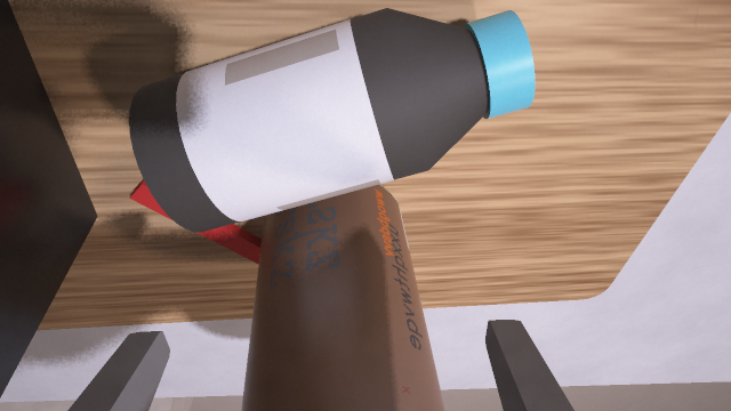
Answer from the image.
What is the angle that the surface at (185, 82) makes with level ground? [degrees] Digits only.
84
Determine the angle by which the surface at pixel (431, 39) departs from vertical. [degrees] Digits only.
21
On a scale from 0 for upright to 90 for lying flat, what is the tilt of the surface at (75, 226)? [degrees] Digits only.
0
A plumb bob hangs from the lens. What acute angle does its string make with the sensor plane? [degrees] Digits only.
47
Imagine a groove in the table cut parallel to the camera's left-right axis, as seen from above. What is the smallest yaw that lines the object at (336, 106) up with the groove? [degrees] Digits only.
15
